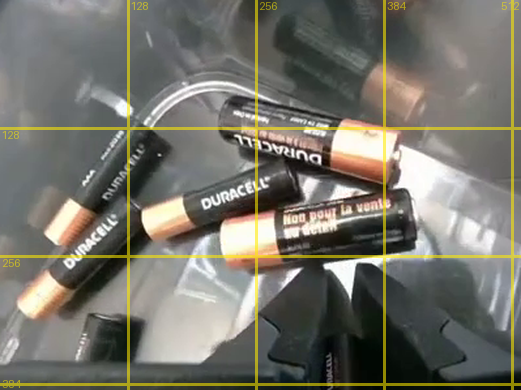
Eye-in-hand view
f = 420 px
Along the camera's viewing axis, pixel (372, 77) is 12.1 centimeters out.
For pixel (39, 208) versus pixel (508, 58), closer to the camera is pixel (508, 58).
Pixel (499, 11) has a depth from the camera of 11.3 centimeters.
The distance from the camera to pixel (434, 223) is 10.3 centimeters.
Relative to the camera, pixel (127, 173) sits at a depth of 13.3 centimeters.
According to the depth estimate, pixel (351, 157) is 10.7 centimeters from the camera.
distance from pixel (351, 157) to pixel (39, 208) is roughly 10.3 centimeters
